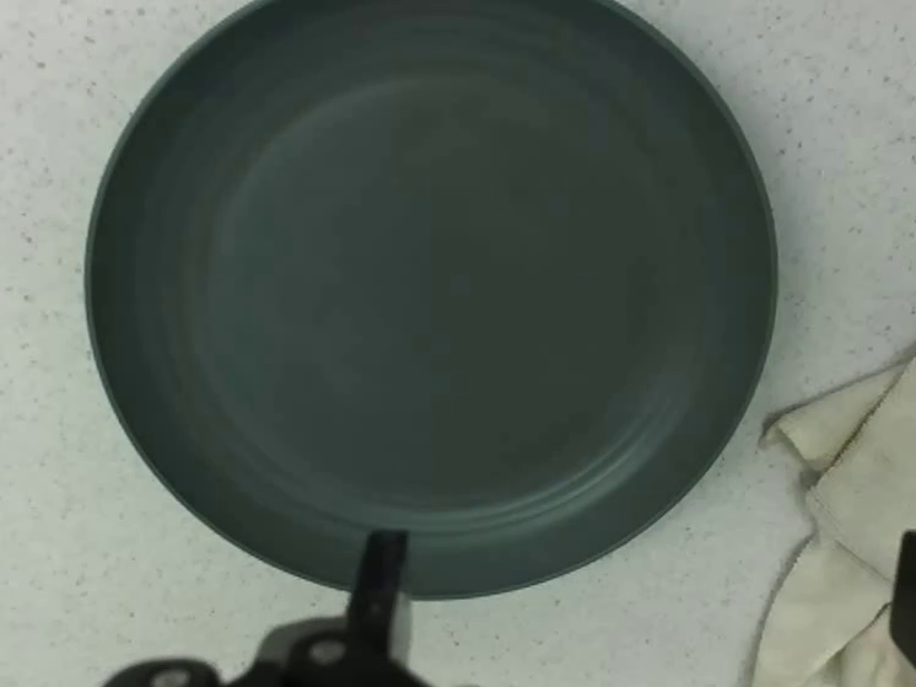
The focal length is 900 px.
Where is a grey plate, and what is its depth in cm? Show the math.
Position in the image: (435, 247)
Endpoints: (89, 298), (774, 298)
Span in the image = 774 − 89 = 685 px
True span ≈ 25.4 cm
Depth = focal length × true span / span in the image = 900 × 25.4 / 685 = 33.4 cm
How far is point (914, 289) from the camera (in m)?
0.371
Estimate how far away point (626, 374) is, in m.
0.376
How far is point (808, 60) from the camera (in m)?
0.322
